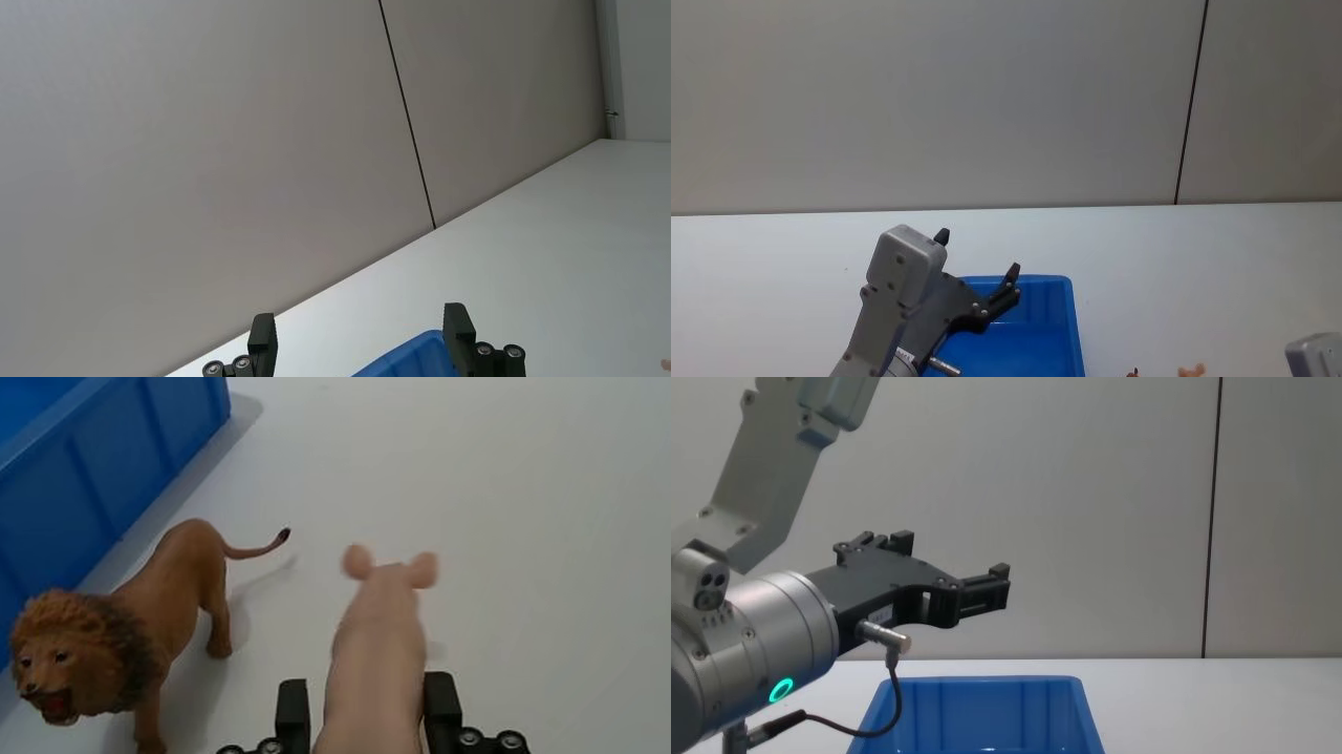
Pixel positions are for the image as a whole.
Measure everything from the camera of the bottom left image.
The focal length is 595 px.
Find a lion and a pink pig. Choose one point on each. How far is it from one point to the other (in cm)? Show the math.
Lion: at (133, 628), depth ≈ 16.0 cm
Pink pig: at (375, 666), depth ≈ 16.3 cm
Difference across the image ≈ 6.7 cm
Depth difference = 16.3 - 16.0 = 0.3 cm
Total distance = √(difference across the image² + depth difference²) = √(6.7² + 0.3²) = 6.7 cm
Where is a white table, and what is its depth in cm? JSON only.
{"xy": [591, 412], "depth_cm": 32.6}
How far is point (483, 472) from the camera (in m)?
0.293
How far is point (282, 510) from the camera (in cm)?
27.6
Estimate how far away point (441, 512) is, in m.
0.273
